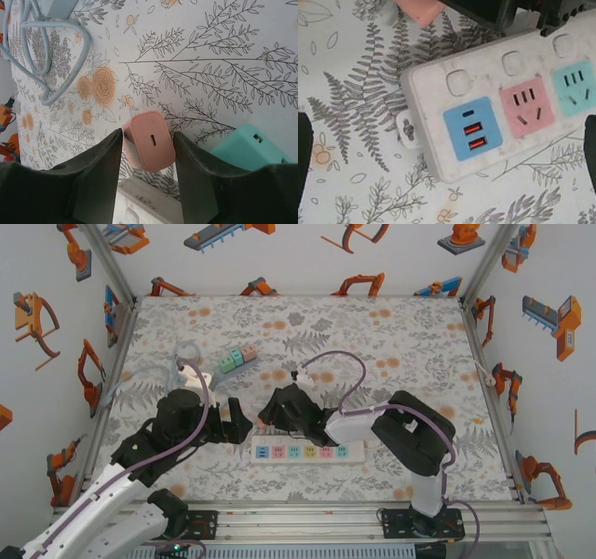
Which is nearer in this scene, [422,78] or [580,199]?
[422,78]

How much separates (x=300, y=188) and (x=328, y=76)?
0.527 feet

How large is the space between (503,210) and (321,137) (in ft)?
0.47

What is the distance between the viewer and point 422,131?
11.29 inches

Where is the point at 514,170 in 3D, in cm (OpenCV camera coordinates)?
(5.0, 4.3, 33.6)

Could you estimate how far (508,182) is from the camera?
334 millimetres

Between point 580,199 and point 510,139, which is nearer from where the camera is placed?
point 510,139

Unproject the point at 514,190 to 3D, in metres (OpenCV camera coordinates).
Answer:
(0.050, 0.057, 0.336)

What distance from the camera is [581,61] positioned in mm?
318

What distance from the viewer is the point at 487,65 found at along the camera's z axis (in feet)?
0.97

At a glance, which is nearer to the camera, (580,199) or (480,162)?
(480,162)

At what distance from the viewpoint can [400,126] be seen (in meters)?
0.30

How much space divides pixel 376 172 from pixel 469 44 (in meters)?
0.11

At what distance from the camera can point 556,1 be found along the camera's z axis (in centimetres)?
21.9

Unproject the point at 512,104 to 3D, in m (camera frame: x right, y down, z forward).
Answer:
(0.044, -0.006, 0.301)

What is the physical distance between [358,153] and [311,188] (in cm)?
3.7

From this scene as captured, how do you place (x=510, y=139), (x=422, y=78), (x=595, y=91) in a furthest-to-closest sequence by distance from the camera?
(x=595, y=91) > (x=510, y=139) > (x=422, y=78)

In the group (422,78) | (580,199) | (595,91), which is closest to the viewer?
(422,78)

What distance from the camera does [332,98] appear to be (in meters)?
0.29

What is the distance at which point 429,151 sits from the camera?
11.33 inches

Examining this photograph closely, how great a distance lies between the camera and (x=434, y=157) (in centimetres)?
28.5

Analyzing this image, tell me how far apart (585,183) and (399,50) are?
0.587 ft

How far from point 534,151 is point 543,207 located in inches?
1.67
